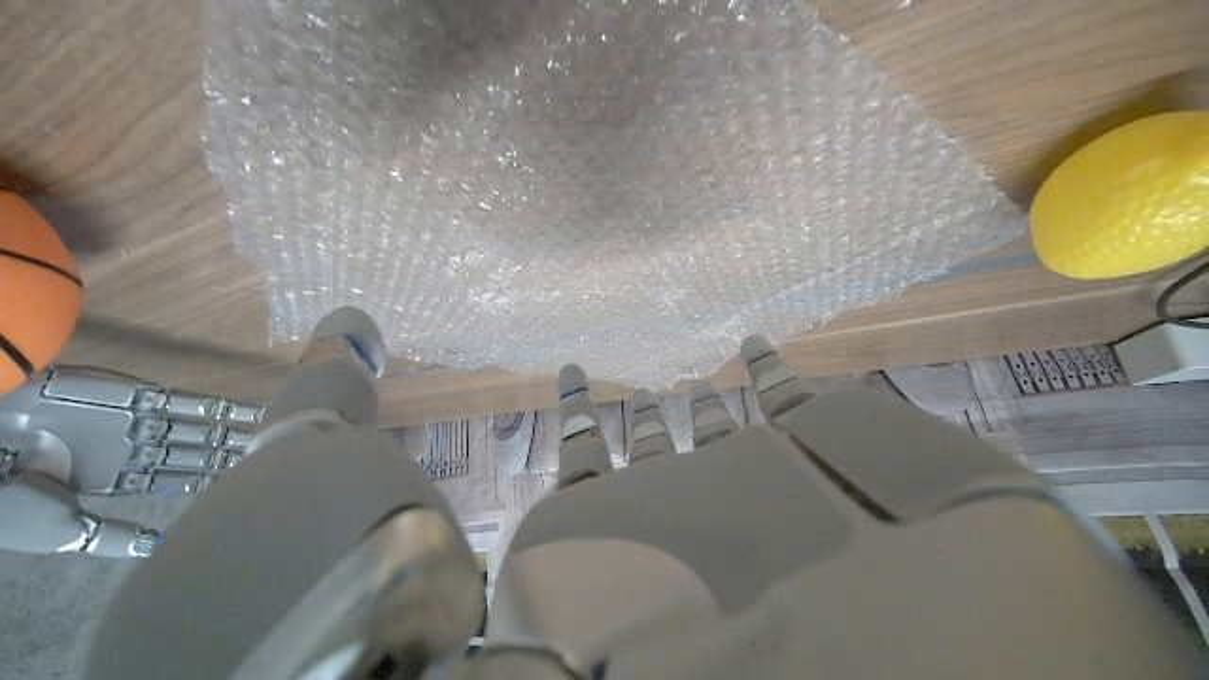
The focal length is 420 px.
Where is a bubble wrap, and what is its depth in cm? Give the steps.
Pixel: (607, 186)
Edges: (227, 193), (1000, 193)
Size in pixels = 1000 - 227 = 773 px
Actual size ≈ 40.8 cm
Depth = focal length × actual size / size in pixels = 420 × 40.8 / 773 = 22.2 cm
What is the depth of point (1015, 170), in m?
0.22
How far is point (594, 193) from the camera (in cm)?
22.3
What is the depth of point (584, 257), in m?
0.28
